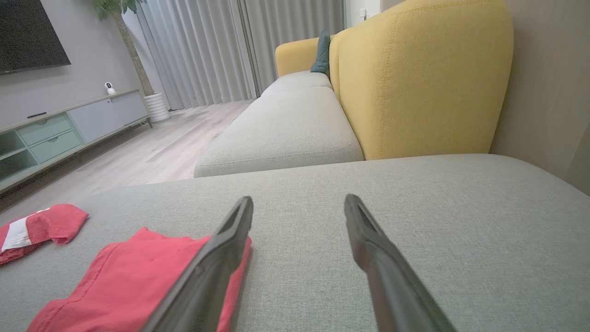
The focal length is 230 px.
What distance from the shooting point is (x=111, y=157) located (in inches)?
82.81

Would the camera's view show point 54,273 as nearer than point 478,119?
Yes

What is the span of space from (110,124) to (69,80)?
24.94 inches

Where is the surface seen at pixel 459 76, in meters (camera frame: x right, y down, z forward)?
(0.365, -0.240, 0.491)

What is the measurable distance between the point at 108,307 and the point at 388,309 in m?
0.311

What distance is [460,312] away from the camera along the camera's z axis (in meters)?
0.209

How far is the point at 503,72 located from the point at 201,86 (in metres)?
4.106

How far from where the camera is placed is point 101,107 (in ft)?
7.453

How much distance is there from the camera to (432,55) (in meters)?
0.478

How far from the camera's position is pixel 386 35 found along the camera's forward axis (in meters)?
0.506

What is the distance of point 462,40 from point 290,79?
1930 millimetres

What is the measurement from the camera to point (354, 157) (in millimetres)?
699

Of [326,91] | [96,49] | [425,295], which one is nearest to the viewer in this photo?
[425,295]

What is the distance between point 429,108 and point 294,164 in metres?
0.378

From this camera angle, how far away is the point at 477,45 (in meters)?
0.460

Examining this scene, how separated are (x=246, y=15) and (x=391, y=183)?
3.836m

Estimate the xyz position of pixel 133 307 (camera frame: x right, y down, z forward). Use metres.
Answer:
(-0.173, 0.132, 0.237)

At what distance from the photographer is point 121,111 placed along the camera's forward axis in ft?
8.242

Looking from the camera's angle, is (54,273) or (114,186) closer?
(54,273)

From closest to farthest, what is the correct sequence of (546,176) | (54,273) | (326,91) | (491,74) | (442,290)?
(442,290) < (54,273) < (546,176) < (491,74) < (326,91)

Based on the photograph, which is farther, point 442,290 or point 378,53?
point 378,53

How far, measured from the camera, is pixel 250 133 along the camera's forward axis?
2.712ft

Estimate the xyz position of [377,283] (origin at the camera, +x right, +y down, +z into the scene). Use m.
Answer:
(0.026, 0.032, 0.071)
